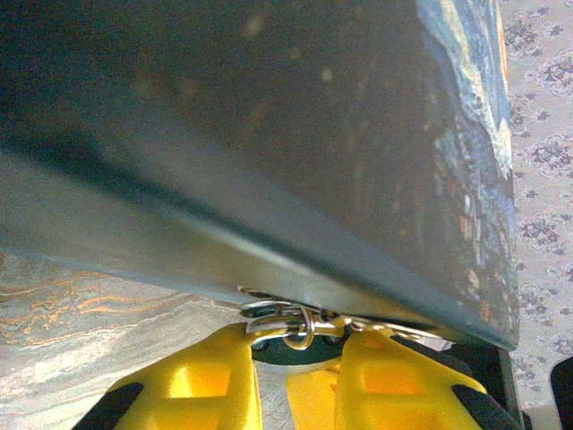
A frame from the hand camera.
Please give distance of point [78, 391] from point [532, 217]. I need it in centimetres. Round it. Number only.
59
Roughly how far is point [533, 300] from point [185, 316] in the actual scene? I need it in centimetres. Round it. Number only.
57
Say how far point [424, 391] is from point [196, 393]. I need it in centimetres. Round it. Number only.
4
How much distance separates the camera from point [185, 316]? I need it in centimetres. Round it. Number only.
14
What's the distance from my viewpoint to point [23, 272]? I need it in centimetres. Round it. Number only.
9
